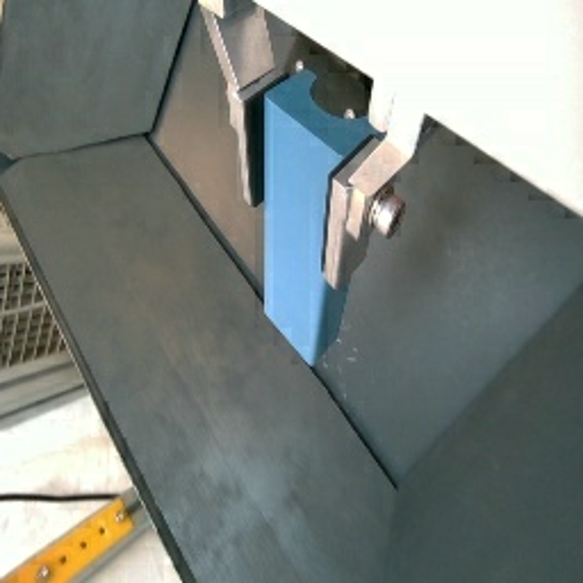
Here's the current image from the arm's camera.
Figure out the depth difference between the spot at pixel column 222, row 308 and the closer spot at pixel column 545, row 417
(A) 349mm (B) 1345mm (C) 178mm (D) 685mm
=> C
how far is the spot at pixel column 222, row 308 from the spot at pixel column 427, row 486 in real life
(A) 270mm (B) 556mm
=> A
depth from camera for the spot at pixel column 477, row 429
(A) 687mm (B) 313mm
=> B
between the spot at pixel column 427, row 486 and the spot at pixel column 115, row 274 which is further from camera
(A) the spot at pixel column 115, row 274 (B) the spot at pixel column 427, row 486
=> A
How far does the spot at pixel column 142, row 30 lie from the point of view of this shot?
(A) 2123mm (B) 227mm (C) 478mm (D) 1008mm
=> C
Give me the depth of the spot at pixel column 46, row 292.
(A) 468mm (B) 694mm (C) 1029mm
=> A
How far does the spot at pixel column 46, row 292 sit from the spot at pixel column 142, row 30?
(A) 294mm (B) 169mm
=> A
